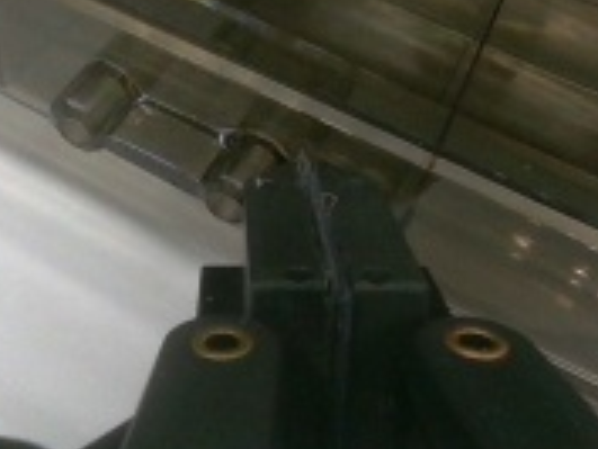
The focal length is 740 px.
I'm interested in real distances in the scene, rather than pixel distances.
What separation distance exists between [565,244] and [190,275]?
0.388 feet

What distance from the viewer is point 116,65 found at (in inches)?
4.48

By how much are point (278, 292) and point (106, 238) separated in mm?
126

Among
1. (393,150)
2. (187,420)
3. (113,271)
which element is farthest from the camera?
(113,271)

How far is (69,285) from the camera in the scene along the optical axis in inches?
7.23

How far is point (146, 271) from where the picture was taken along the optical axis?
190 millimetres

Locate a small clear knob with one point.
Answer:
(89, 99)

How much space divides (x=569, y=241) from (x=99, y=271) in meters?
0.129

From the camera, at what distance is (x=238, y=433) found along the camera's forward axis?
6.0 centimetres

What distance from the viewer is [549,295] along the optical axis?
0.320ft

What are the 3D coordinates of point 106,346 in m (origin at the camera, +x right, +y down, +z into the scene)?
(-0.047, 0.030, 0.177)

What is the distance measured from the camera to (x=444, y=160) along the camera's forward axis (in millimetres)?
90

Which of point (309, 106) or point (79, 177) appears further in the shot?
point (79, 177)

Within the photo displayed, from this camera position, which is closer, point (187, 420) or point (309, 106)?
point (187, 420)

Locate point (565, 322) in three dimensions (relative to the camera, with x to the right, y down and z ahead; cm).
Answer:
(3.4, 1.3, 9.9)

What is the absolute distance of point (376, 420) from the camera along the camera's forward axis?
7.9 centimetres

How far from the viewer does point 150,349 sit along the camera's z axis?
17.9 centimetres

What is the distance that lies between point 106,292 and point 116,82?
0.082 metres
